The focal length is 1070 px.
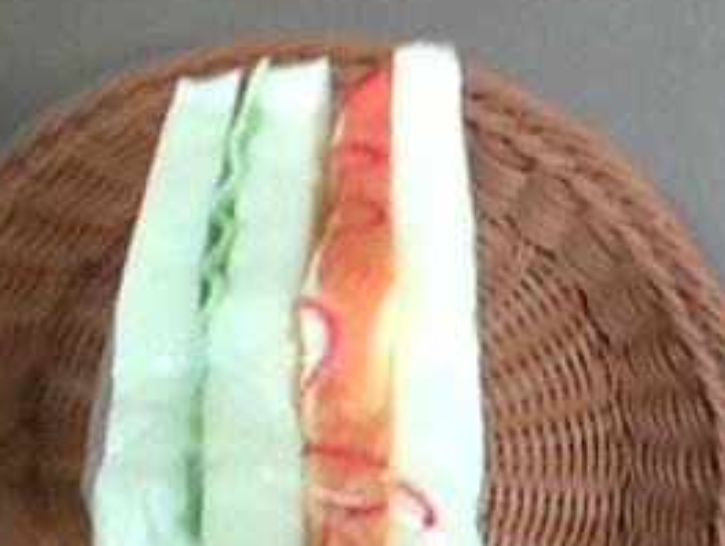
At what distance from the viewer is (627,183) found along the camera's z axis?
0.318m

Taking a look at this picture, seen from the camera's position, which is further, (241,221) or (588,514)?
(588,514)

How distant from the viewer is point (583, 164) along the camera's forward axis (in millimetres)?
321

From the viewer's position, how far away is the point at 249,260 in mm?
134

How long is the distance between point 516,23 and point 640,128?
0.185 ft

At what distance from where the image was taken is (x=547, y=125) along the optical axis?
1.050ft

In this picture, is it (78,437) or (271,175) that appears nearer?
(271,175)

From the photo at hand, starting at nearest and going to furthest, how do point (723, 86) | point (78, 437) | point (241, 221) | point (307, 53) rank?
point (241, 221)
point (307, 53)
point (723, 86)
point (78, 437)

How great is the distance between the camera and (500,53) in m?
0.373

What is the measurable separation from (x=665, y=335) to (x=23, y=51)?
0.245 metres

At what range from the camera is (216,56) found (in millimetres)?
338

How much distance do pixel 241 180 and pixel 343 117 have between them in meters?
0.017

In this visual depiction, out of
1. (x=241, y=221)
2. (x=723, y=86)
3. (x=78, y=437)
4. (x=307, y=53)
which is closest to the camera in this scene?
(x=241, y=221)

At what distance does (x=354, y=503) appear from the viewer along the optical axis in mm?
121

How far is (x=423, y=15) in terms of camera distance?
1.229ft

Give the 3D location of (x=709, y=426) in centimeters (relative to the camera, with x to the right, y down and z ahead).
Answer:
(11.0, 4.8, 33.1)

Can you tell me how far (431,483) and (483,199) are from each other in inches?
9.74

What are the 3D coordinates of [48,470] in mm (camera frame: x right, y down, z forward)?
(-117, 74, 402)

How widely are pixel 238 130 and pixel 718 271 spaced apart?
0.270 m

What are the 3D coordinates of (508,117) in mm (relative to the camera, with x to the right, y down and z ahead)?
(44, -46, 321)

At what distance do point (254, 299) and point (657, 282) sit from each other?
0.214 m

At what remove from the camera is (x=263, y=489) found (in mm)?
121

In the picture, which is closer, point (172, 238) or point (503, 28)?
point (172, 238)
